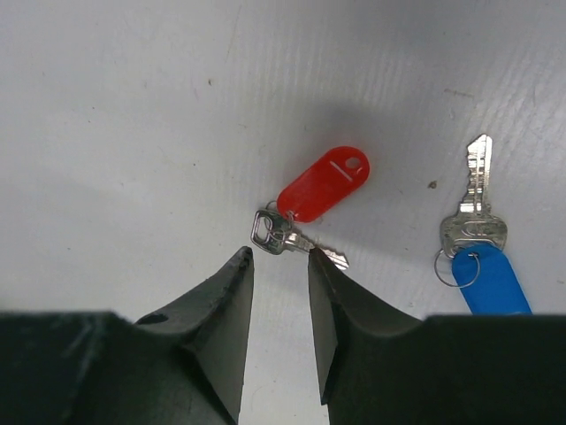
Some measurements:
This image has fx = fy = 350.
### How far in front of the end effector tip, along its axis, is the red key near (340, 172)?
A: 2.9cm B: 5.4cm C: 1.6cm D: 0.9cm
A

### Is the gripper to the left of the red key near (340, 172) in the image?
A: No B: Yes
B

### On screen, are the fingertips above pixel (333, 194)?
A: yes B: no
B

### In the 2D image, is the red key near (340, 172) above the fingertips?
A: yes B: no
A

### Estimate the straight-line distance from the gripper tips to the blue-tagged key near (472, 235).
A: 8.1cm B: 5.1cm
A

